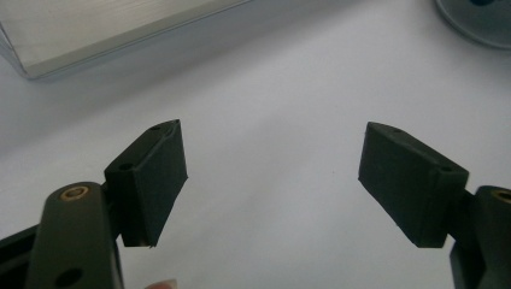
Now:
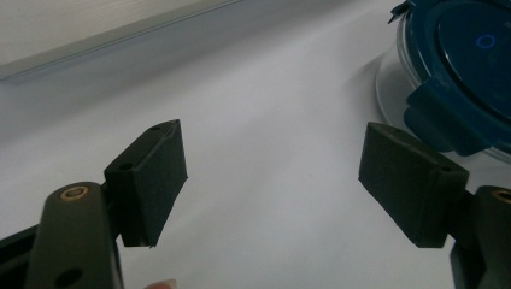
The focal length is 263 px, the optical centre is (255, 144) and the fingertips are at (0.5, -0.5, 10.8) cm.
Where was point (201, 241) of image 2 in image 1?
[208, 240]
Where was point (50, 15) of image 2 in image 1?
[78, 15]
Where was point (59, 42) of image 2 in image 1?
[86, 42]
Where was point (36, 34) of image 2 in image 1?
[66, 34]
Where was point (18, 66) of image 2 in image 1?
[49, 65]
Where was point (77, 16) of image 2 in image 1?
[103, 16]
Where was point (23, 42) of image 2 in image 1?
[54, 42]
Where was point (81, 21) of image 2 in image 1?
[106, 20]
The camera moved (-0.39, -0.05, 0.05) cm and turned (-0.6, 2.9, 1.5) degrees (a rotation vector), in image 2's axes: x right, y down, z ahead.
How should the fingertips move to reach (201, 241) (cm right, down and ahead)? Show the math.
Same point in image 1: (208, 240)
Lens distortion: small
Without the rotation = (208, 240) rotated by (0.6, -2.9, -1.5) degrees = (197, 239)
Parallax in x = 197 − 201 = -4 px, too small to triangulate
Estimated depth ≈ 15.5 cm
Right of the camera = (x − centre x) × depth / focal length = (201 − 255) × 15.5 / 263 = -3.2 cm
Down from the camera = (y − centre y) × depth / focal length = (241 − 144) × 15.5 / 263 = 5.7 cm
From the fingertips = (right, down, depth) − fingertips = (-3.2, 5.7, 15.5) − (0.5, -0.5, 10.8) = (-3.7, 6.2, 4.7) cm
Is that point where the fingertips would close? no
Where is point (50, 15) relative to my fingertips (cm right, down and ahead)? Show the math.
Same point in image 1: (78, 15)
Lens distortion: small
Without the rotation = (78, 15) rotated by (0.6, -2.9, -1.5) degrees = (53, 12)
Parallax in x = 53 − 50 = 3 px, too small to triangulate
Estimated depth ≈ 18.1 cm
Right of the camera ≈ -14.3 cm
Down from the camera ≈ -9.1 cm
From the fingertips = (right, down, depth) − fingertips = (-14.3, -9.1, 18.1) − (0.5, -0.5, 10.8) = (-14.8, -8.6, 7.3) cm
Is that point where the fingertips would close? no
